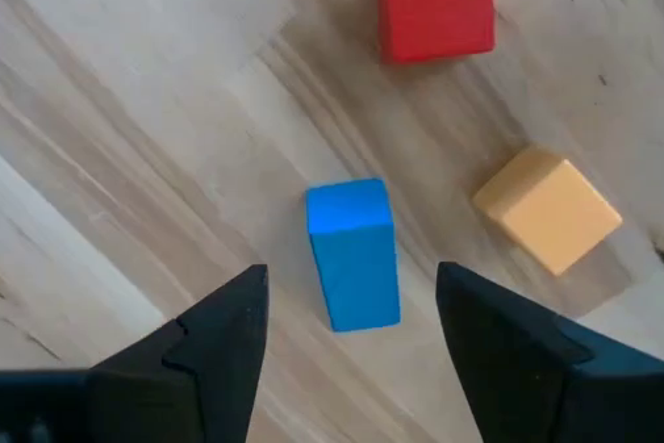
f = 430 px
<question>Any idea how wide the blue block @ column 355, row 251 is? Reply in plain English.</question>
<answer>From the image, the width of the blue block @ column 355, row 251 is estimated at 30 mm.</answer>
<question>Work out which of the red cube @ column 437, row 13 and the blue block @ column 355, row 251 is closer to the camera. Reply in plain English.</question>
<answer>The nearer to the camera, of the red cube @ column 437, row 13 and the blue block @ column 355, row 251, is the red cube.</answer>
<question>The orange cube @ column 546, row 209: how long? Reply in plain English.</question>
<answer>Along its longest axis, the orange cube @ column 546, row 209 measures 42 mm.</answer>
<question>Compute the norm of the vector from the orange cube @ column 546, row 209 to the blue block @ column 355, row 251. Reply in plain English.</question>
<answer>A straight line from the orange cube @ column 546, row 209 to the blue block @ column 355, row 251 would be 65 mm long.</answer>
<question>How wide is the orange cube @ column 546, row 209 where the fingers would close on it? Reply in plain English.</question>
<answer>The breadth of the orange cube @ column 546, row 209 is about 30 mm.</answer>
